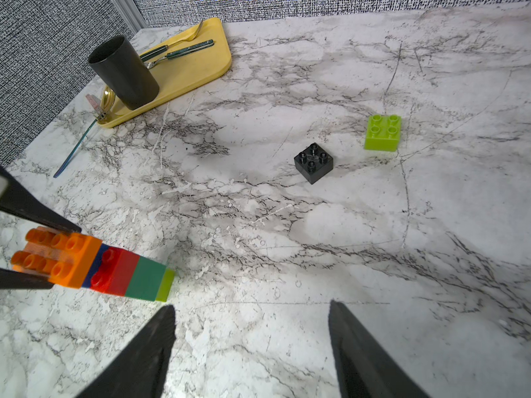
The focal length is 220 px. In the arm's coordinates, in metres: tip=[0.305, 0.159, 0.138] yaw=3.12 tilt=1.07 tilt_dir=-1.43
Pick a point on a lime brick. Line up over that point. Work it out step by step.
Lime brick: at (383, 133)
Where the gripper would land: (293, 336)
Offset right in the image ~ 0.119 m
Offset up in the image ~ 0.176 m
Image right, in the arm's axes = (cos(yaw), sin(yaw)) = (cos(3.12), sin(3.12)) = (-1.000, 0.022)
Image up, in the arm's axes = (-sin(yaw), cos(yaw)) = (-0.022, -1.000)
Move = offset right * image right + offset up * image up = 0.119 * (-1.000, 0.022) + 0.176 * (-0.022, -1.000) = (-0.123, -0.173) m
Target = tip + move = (0.305, 0.159) + (-0.123, -0.173) = (0.182, -0.014) m
Distance to move = sqrt((-0.123)**2 + (-0.173)**2) = 0.212 m
Lined up before moving (within 0.02 m)? 0.212 >= 0.02, so no
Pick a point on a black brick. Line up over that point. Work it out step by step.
Black brick: at (312, 162)
Where the gripper would land: (293, 336)
Offset right in the image ~ 0.041 m
Offset up in the image ~ 0.157 m
Image right, in the arm's axes = (cos(yaw), sin(yaw)) = (cos(3.12), sin(3.12)) = (-1.000, 0.022)
Image up, in the arm's axes = (-sin(yaw), cos(yaw)) = (-0.022, -1.000)
Move = offset right * image right + offset up * image up = 0.041 * (-1.000, 0.022) + 0.157 * (-0.022, -1.000) = (-0.044, -0.156) m
Target = tip + move = (0.305, 0.159) + (-0.044, -0.156) = (0.261, 0.003) m
Distance to move = sqrt((-0.044)**2 + (-0.156)**2) = 0.162 m
Lined up before moving (within 0.02 m)? 0.162 >= 0.02, so no
